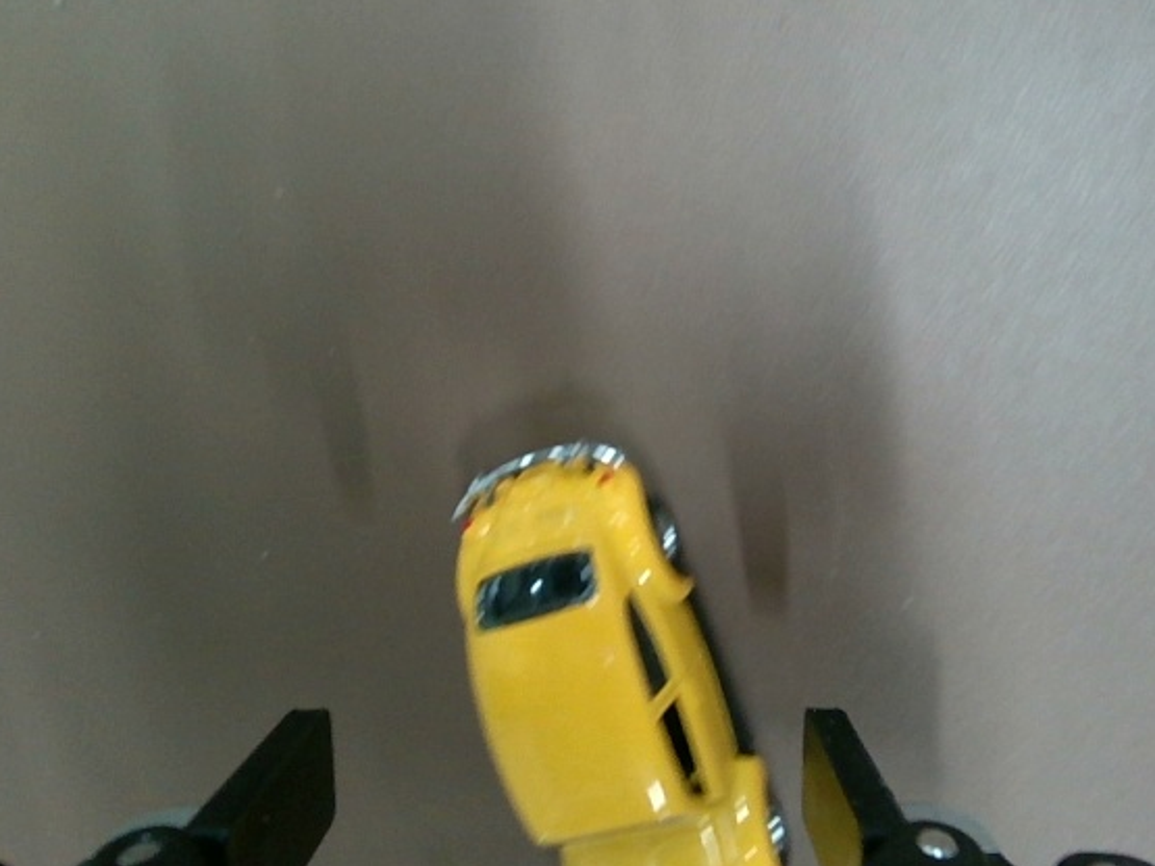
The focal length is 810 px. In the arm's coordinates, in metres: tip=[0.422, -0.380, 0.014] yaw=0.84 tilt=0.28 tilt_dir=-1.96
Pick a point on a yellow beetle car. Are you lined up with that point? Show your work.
Yellow beetle car: pixel (610, 733)
Going straight down, the gripper lands at: (569, 726)
Offset right in the picture ≈ 0.011 m
Offset up in the picture ≈ 0.006 m
Picture right, in the arm's axes = (cos(yaw), sin(yaw)) = (cos(0.84), sin(0.84)) = (0.667, 0.745)
Picture up, in the arm's axes = (-sin(yaw), cos(yaw)) = (-0.745, 0.667)
Move = offset right × picture right + offset up × picture up = 0.011 × (0.667, 0.745) + 0.006 × (-0.745, 0.667) = (0.003, 0.012) m
Target = tip + move = (0.422, -0.380) + (0.003, 0.012) = (0.425, -0.368) m
Length of the move = √(0.003² + 0.012²) = 0.012 m
Lined up (within 0.02 m)? 0.012 < 0.02, so yes
